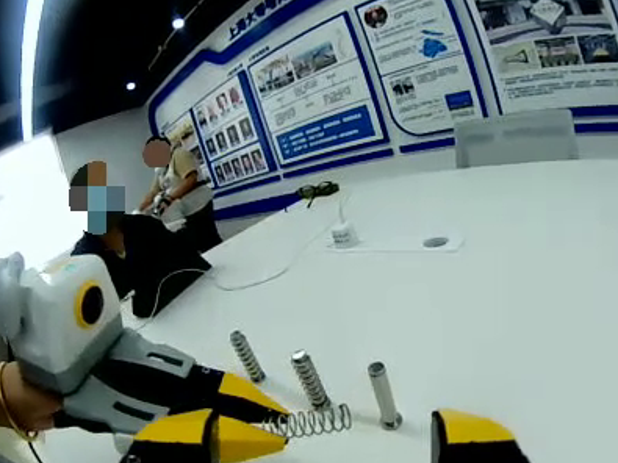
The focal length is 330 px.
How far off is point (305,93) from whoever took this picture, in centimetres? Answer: Approx. 261.7 centimetres
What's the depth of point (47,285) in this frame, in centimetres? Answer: Approx. 13.1 centimetres
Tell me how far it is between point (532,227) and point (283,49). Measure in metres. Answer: Approx. 2.707 metres
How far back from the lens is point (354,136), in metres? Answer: Approx. 2.522 metres
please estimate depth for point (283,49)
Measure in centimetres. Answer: Approx. 254.7 centimetres
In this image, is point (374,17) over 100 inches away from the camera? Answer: No
